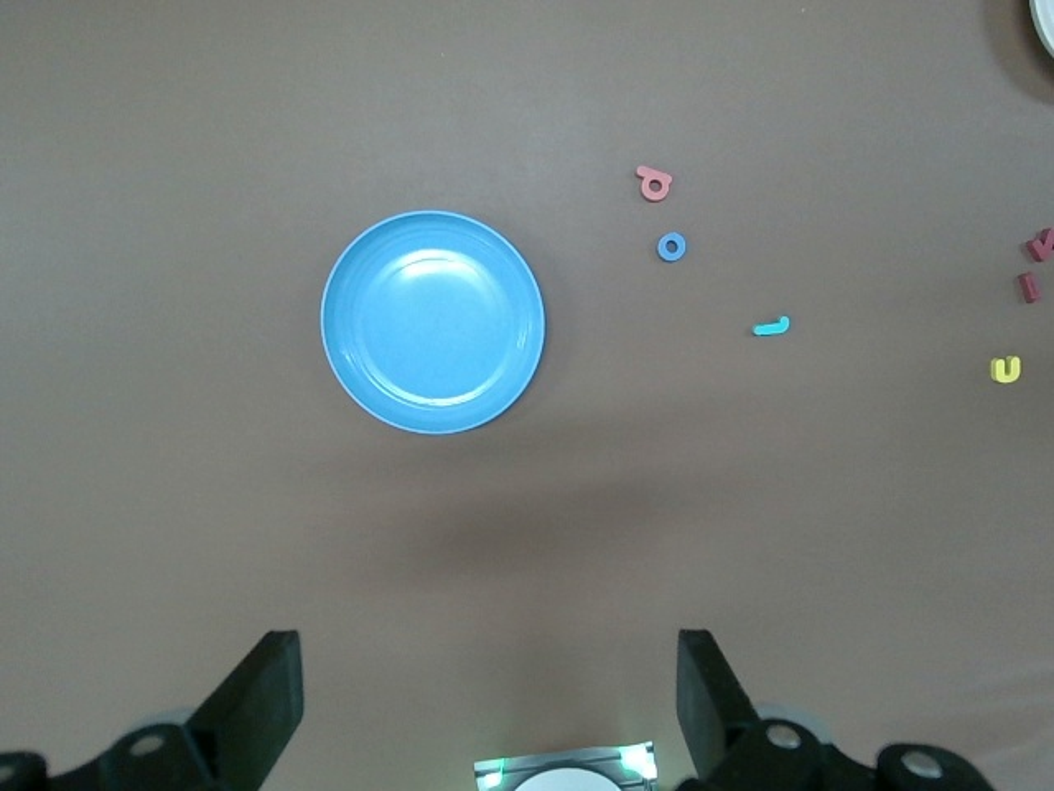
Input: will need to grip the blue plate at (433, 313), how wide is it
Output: Approx. 19.7 centimeters.
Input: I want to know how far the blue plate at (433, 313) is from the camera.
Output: Approx. 58.0 centimeters.
